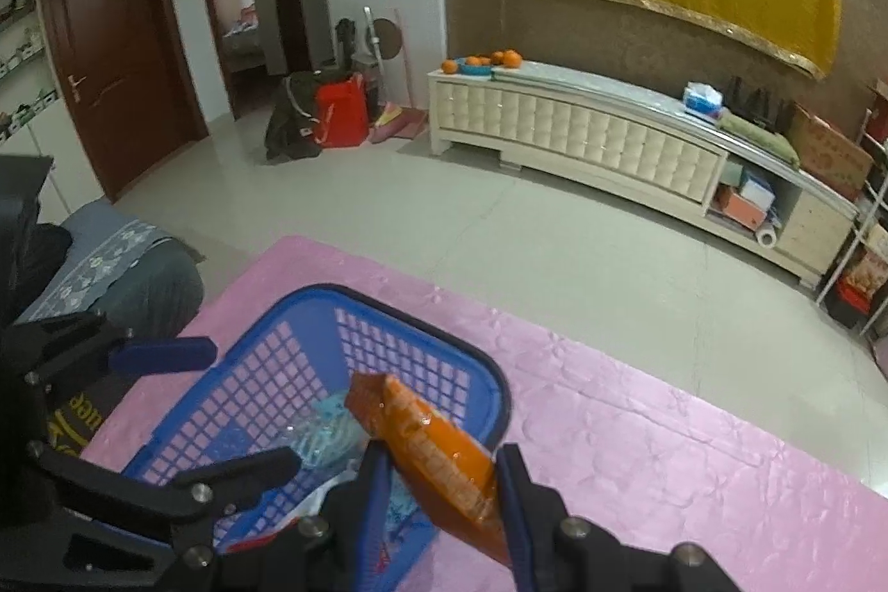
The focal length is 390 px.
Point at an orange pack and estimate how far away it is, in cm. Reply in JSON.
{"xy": [446, 470], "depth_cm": 10.0}
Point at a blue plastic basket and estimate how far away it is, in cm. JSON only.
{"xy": [300, 354], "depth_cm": 28.3}
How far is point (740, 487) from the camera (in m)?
0.272
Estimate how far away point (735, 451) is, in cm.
29.4
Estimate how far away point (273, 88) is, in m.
2.541
